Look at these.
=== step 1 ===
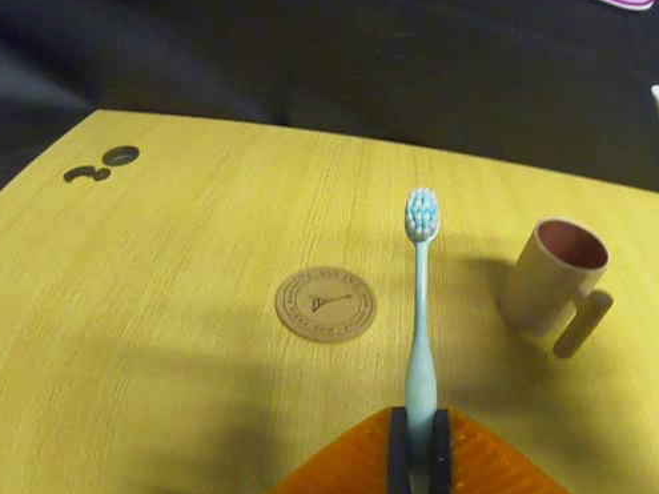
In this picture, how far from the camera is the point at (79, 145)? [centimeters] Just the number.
53.6
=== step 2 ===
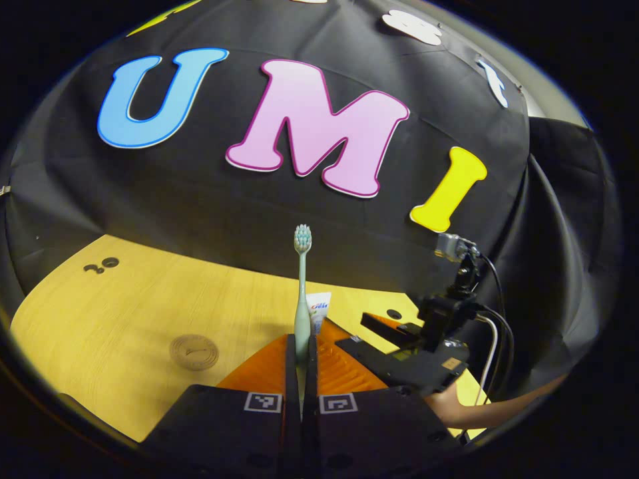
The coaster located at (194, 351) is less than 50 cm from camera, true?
yes
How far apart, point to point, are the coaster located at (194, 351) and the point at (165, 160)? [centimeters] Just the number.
44.9
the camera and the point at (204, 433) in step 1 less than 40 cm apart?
yes
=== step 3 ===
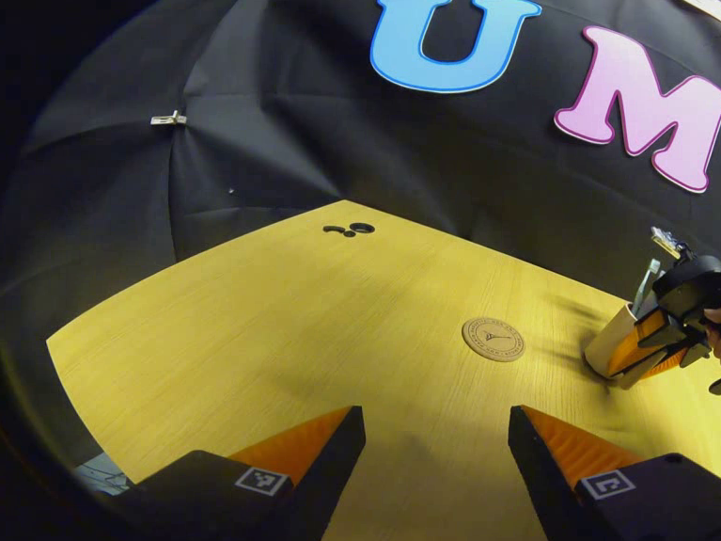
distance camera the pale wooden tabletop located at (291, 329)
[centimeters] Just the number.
32.4
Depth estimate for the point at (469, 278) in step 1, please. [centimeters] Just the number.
40.4
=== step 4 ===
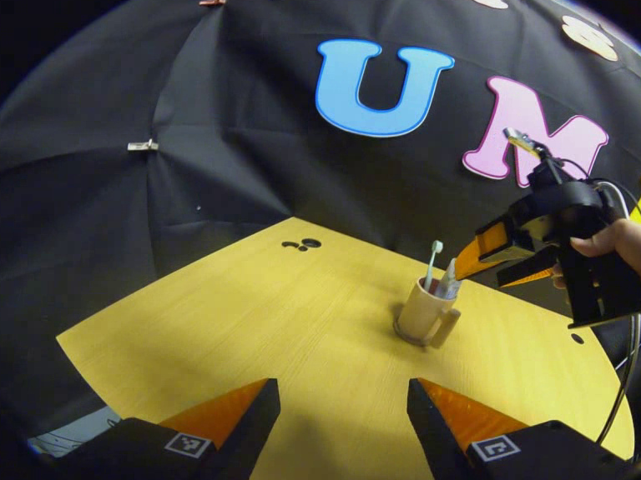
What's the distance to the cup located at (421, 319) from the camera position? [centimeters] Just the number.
38.3
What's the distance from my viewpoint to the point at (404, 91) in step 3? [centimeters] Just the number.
49.4
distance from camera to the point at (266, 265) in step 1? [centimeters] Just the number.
40.5
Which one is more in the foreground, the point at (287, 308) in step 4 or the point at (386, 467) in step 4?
point at (386, 467) in step 4
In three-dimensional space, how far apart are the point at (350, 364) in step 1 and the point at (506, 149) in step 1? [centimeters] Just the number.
44.1
